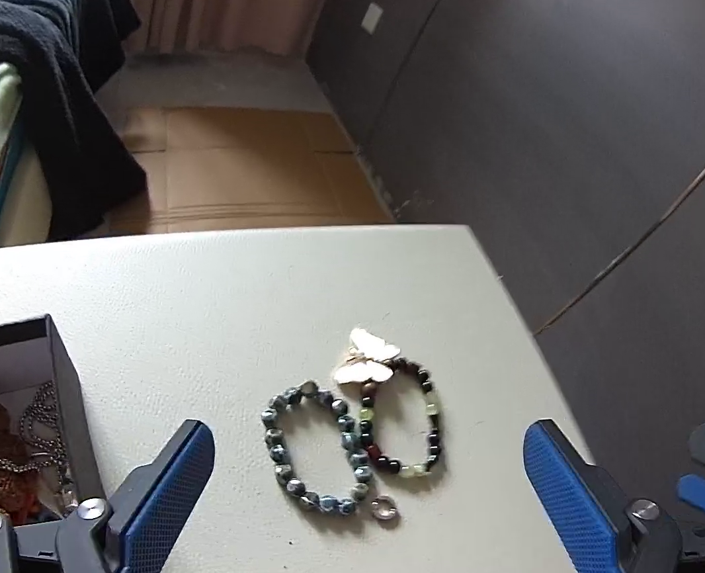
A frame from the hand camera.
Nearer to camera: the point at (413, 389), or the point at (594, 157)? the point at (413, 389)
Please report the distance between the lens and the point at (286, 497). about 177 mm
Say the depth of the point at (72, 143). about 510 mm
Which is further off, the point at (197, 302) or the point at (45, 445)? the point at (197, 302)
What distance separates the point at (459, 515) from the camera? about 196 mm
